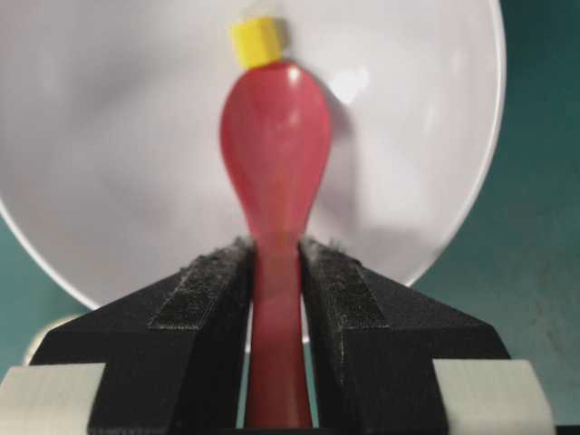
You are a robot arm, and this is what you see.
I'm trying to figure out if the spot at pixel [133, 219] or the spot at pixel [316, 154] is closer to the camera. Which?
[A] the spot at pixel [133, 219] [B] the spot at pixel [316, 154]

[B]

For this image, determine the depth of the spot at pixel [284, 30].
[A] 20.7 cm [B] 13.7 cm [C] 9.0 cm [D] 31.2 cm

[A]

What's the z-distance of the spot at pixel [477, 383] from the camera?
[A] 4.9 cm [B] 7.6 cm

[B]

